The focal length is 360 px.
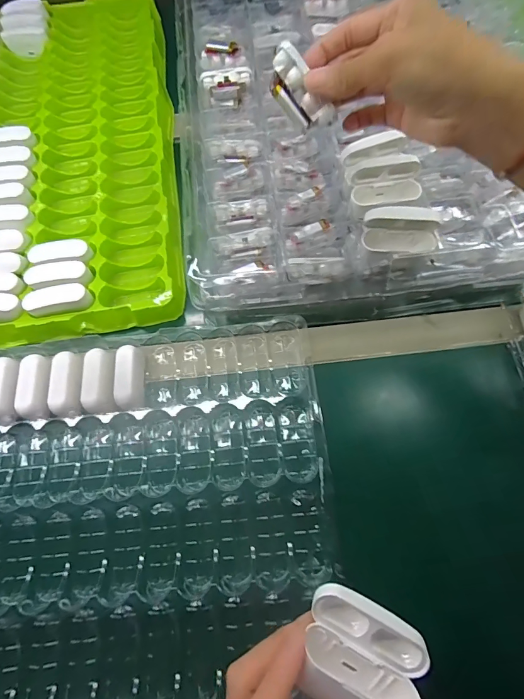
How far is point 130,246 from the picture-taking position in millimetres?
429

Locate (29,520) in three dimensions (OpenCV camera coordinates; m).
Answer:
(-0.204, 0.151, 0.321)

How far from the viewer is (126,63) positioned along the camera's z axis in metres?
0.527

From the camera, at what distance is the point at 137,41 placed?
0.537m

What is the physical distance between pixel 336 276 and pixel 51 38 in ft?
1.900

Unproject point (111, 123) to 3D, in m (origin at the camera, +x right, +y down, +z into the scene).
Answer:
(-0.199, -0.298, 0.481)

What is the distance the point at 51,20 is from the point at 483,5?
24.08 inches

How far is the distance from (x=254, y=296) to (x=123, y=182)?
24.5cm

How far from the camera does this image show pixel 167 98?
50.5 centimetres

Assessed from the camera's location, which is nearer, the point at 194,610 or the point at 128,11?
the point at 194,610

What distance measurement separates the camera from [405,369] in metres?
0.588

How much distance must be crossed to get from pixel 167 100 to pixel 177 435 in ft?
1.500

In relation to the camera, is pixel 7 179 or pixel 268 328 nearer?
pixel 268 328

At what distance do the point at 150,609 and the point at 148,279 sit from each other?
0.319m

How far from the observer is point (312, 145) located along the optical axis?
0.435 meters

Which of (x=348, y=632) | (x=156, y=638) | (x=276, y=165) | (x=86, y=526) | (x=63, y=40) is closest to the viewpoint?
(x=348, y=632)

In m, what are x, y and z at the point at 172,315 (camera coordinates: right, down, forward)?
(-0.098, -0.037, 0.399)

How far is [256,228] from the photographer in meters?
0.390

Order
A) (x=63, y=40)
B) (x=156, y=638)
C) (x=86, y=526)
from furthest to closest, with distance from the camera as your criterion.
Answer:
(x=63, y=40) > (x=86, y=526) > (x=156, y=638)

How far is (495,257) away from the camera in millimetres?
357

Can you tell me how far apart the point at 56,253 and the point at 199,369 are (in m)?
0.206

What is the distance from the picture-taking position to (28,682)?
282 mm

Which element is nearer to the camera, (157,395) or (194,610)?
(194,610)
